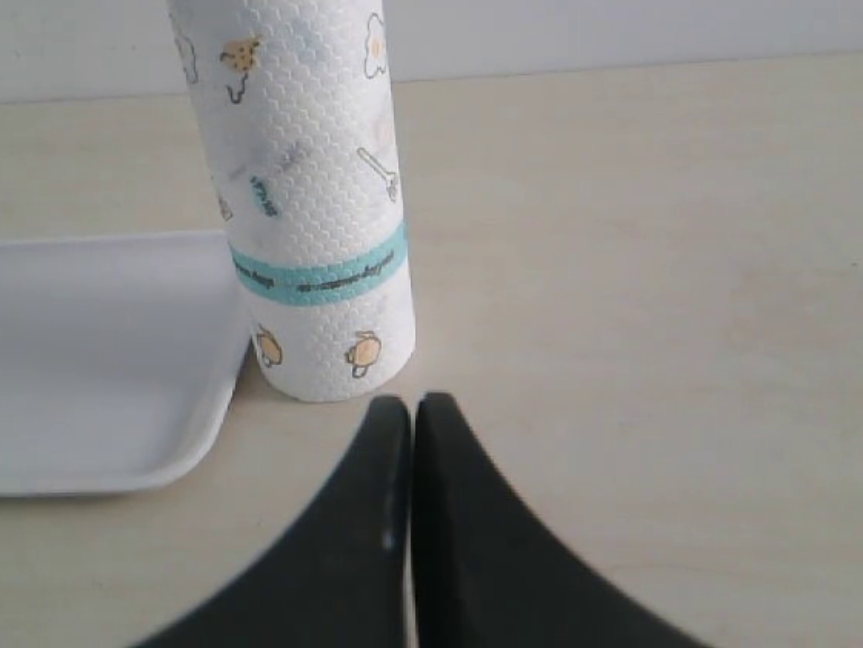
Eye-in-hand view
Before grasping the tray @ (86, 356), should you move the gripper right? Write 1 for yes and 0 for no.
0
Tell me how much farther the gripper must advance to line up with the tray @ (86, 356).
0.261 meters
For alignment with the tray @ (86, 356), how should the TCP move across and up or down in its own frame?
left by 0.173 meters, down by 0.124 meters
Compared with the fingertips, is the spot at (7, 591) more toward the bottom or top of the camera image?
bottom
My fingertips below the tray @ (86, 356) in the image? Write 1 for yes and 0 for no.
1
